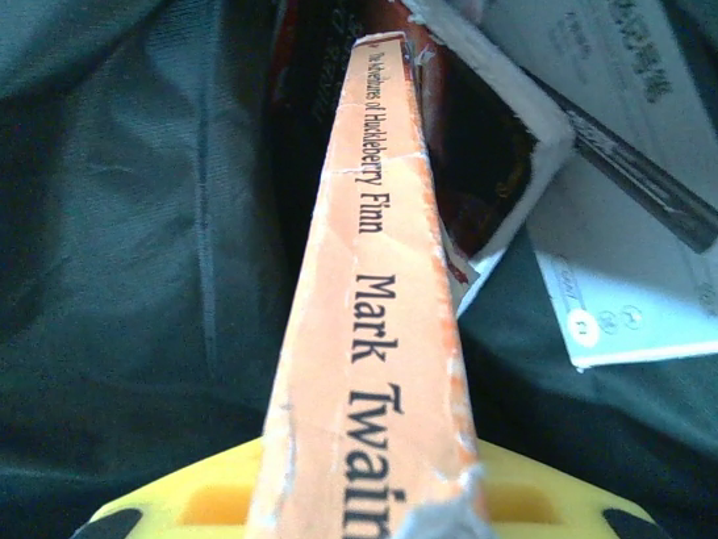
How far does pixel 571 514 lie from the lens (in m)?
0.06

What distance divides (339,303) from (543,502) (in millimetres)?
36

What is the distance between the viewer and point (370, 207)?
0.260 ft

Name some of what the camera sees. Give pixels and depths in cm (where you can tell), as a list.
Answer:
- book (383, 328): 6.0 cm
- bag (100, 210)

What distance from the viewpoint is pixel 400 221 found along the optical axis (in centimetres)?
7.6

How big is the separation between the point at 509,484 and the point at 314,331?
0.113ft

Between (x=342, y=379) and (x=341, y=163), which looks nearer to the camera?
(x=342, y=379)

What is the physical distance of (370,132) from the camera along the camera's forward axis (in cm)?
10.1

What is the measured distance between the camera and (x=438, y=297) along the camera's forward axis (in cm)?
6.3

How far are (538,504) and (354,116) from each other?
0.08m

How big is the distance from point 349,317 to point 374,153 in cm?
4.2

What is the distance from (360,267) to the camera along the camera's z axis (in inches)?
2.69

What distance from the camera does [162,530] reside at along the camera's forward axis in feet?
0.20

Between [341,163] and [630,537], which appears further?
[341,163]

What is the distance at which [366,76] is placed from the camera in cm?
12.7

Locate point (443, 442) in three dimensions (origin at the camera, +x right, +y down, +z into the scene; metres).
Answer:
(0.008, 0.016, 0.049)

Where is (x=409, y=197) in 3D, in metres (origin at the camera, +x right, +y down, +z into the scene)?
(0.008, -0.011, 0.080)
